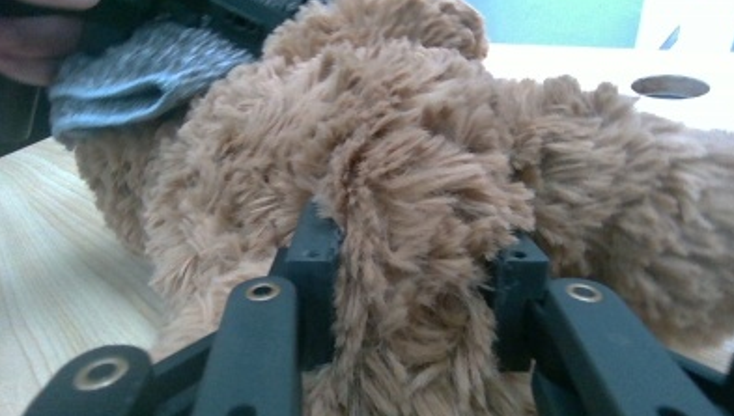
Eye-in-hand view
lens-to-surface at (426, 390) distance: 7.9 cm
viewer distance to the surface at (634, 120): 10.2 cm
depth at the surface at (551, 405): 6.4 cm
farther of the surface at (731, 325) and the surface at (64, 232): the surface at (64, 232)
estimated depth of the surface at (353, 409): 7.9 cm
range to the surface at (183, 405): 6.0 cm
Euclidean the surface at (353, 409)–the surface at (551, 405): 3.6 cm
